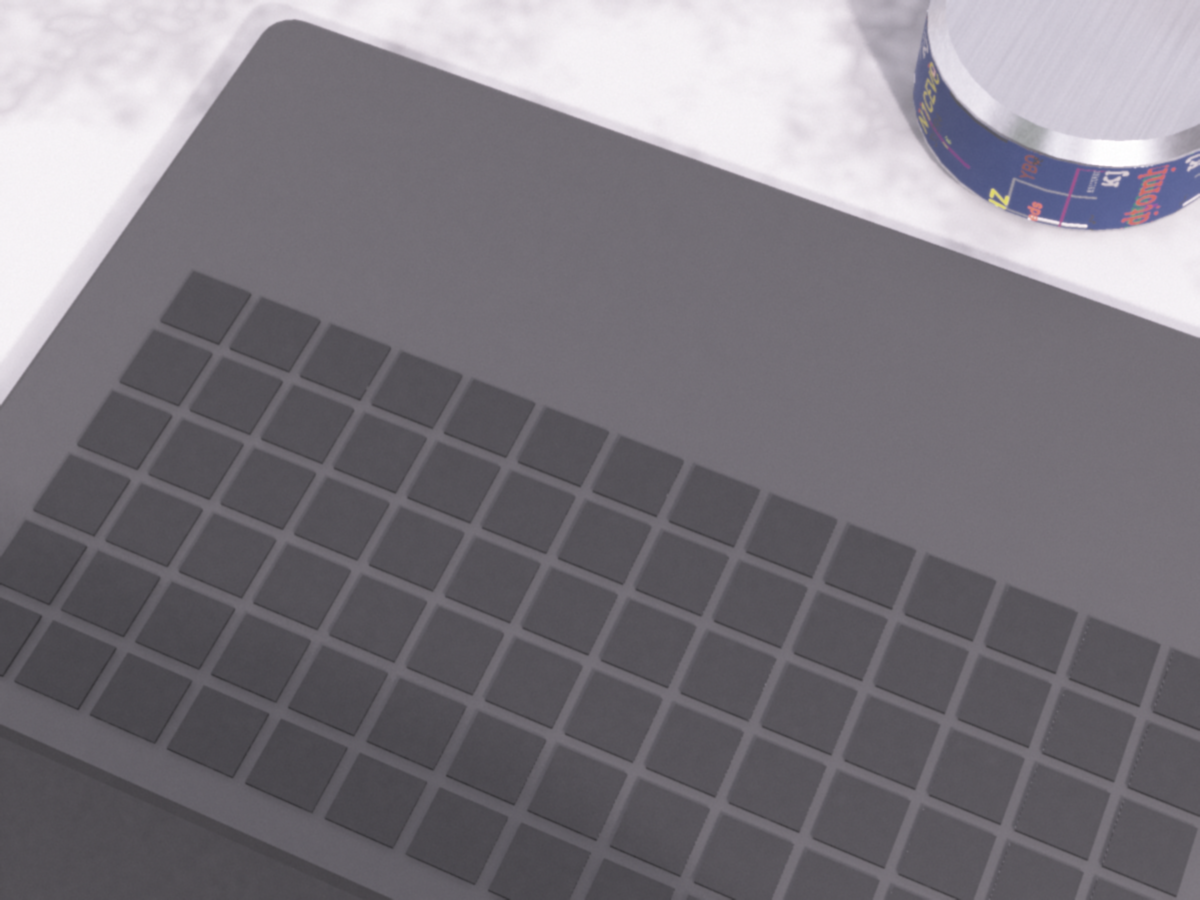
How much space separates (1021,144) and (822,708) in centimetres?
15.2

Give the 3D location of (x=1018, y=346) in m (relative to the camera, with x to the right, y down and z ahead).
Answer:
(0.101, -0.025, 0.494)

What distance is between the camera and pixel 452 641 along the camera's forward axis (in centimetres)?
45.2

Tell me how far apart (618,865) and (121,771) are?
0.353 feet

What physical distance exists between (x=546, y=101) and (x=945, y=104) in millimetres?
106

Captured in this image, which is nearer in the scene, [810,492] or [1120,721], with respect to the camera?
[1120,721]

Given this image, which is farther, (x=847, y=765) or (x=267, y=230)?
(x=267, y=230)

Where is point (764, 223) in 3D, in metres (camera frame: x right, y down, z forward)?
(0.041, -0.056, 0.512)

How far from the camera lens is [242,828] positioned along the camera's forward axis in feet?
1.412

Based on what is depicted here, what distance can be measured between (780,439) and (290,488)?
0.114 metres

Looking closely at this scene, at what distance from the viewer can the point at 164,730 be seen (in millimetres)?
441

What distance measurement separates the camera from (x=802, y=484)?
474 millimetres

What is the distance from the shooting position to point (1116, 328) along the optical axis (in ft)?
1.629

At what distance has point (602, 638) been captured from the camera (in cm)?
45.3

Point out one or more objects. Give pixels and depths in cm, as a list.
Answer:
- laptop (581, 534): 46.5 cm

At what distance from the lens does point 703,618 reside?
0.456 m

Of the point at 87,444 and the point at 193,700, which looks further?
the point at 87,444

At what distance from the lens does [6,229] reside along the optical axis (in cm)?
52.4
